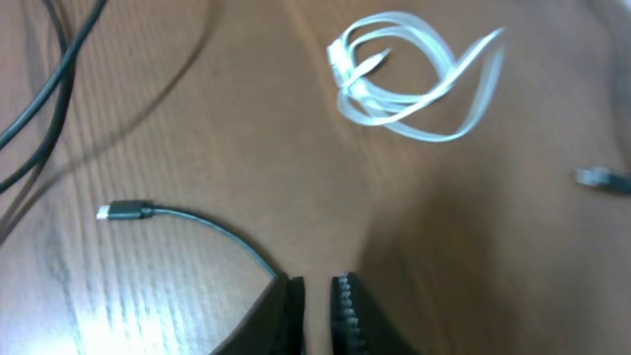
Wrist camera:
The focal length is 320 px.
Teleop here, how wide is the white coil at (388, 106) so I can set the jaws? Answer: Roughly 14 cm.
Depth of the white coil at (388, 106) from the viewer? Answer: The white coil at (388, 106) sits about 25 cm away.
